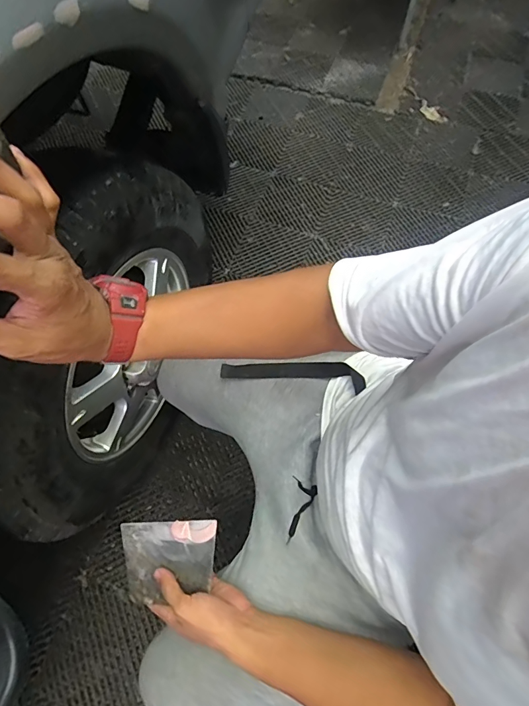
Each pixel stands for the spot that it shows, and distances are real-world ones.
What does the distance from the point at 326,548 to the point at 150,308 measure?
15.94 inches

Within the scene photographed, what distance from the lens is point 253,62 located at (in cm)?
149.5

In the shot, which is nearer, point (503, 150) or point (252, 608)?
point (252, 608)

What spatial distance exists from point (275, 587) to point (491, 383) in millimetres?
430

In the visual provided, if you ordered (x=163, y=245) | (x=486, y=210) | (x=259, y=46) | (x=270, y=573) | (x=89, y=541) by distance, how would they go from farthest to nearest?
(x=259, y=46), (x=486, y=210), (x=89, y=541), (x=163, y=245), (x=270, y=573)

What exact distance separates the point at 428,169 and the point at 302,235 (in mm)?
489

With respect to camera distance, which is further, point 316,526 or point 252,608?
point 316,526

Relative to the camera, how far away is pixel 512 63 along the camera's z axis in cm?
153.7

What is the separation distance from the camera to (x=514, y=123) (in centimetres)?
134.3

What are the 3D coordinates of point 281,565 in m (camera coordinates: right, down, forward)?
(0.023, 0.288, 0.551)

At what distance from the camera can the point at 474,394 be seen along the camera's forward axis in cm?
26.0

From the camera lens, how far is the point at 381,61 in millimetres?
1538

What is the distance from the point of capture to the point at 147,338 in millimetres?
366

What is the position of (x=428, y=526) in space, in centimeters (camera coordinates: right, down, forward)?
(12.6, 13.3, 31.0)

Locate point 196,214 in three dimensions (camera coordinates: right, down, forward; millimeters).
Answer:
(-125, -254, 732)

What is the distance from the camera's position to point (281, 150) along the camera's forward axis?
52.79 inches

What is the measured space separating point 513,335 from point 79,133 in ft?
5.32

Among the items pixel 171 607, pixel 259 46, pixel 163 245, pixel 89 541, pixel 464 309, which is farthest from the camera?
pixel 259 46

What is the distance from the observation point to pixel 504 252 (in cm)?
24.5

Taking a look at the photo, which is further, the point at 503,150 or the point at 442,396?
the point at 503,150

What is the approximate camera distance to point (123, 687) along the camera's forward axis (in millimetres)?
791

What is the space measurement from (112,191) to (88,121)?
116.0 cm

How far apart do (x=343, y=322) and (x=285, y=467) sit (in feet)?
1.02
